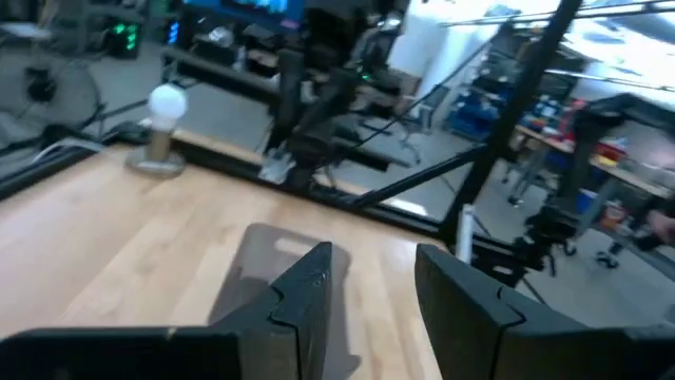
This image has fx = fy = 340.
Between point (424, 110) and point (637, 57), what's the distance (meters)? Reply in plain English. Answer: Point (424, 110) and point (637, 57) sit about 2.65 m from each other.
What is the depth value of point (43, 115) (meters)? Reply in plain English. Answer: From the lens, point (43, 115) is about 2.06 m away.
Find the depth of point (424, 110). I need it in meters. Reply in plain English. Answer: From the viewpoint of this photo, point (424, 110) is 4.77 m away.
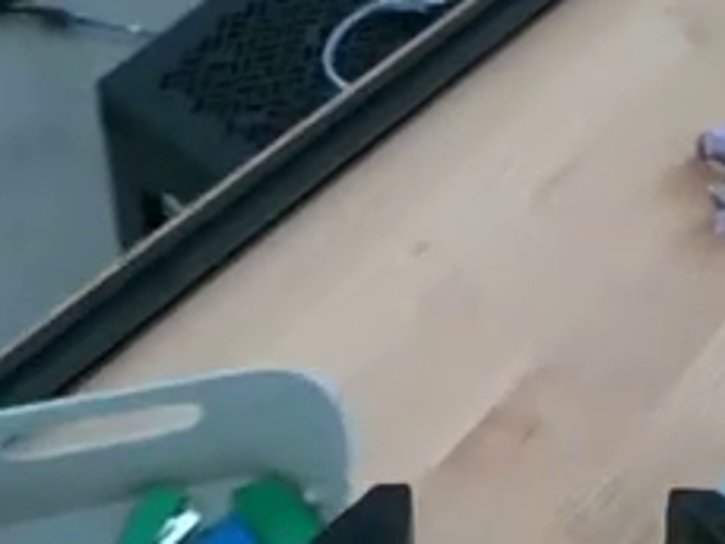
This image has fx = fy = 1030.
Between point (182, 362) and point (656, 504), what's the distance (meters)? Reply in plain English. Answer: Point (182, 362) and point (656, 504) sit about 0.19 m from each other.
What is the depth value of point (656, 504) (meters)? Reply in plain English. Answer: From the lens, point (656, 504) is about 0.38 m away.
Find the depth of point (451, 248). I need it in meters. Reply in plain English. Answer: From the viewpoint of this photo, point (451, 248) is 0.43 m away.
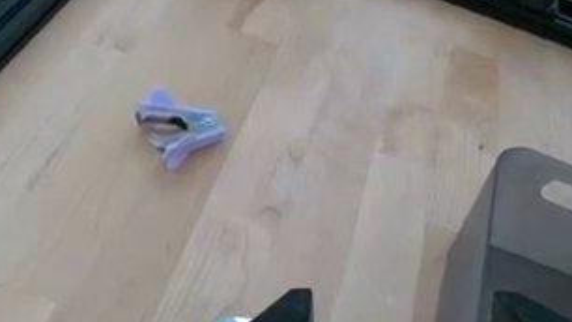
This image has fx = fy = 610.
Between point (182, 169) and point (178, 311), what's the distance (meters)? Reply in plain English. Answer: Point (182, 169) and point (178, 311) sit about 0.10 m from each other.
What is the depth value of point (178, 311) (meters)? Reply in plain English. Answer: From the lens, point (178, 311) is about 0.33 m away.
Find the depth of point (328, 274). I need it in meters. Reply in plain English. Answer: From the viewpoint of this photo, point (328, 274) is 0.36 m away.
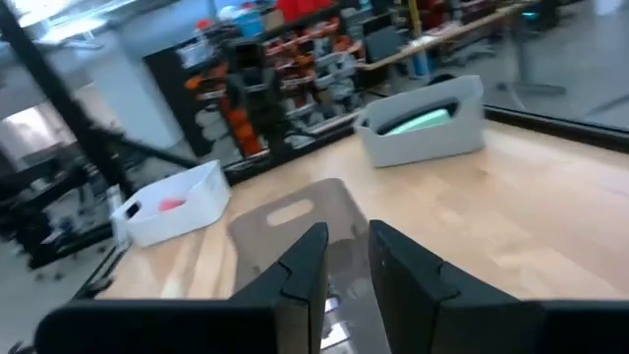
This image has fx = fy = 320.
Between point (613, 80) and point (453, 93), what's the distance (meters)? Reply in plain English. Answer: Point (613, 80) and point (453, 93) sit about 2.34 m from each other.
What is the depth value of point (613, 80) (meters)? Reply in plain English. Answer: From the lens, point (613, 80) is about 2.01 m away.
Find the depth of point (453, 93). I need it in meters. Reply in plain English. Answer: From the viewpoint of this photo, point (453, 93) is 0.47 m away.
